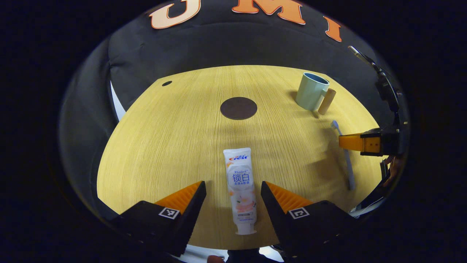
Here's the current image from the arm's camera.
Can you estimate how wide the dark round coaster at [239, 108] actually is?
About 3.8 inches.
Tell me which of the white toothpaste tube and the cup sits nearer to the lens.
The white toothpaste tube.
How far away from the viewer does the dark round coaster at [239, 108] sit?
About 11.6 inches.
